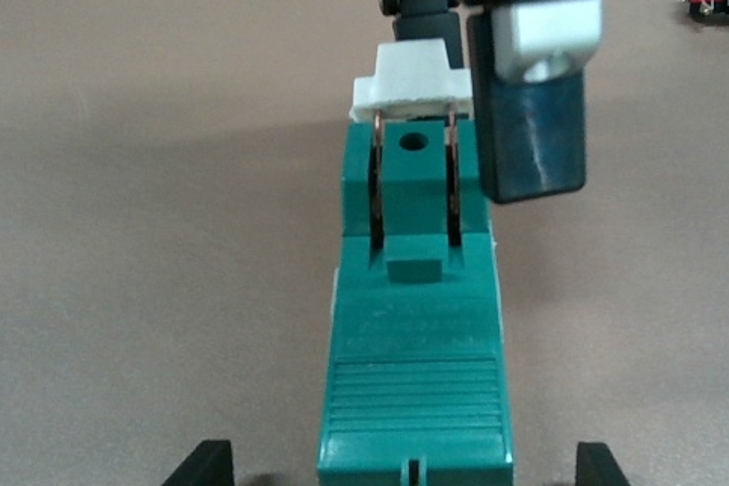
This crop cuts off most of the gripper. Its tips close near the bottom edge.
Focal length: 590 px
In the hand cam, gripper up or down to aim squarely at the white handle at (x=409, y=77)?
Up
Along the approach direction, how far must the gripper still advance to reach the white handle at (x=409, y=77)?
Around 0.034 m
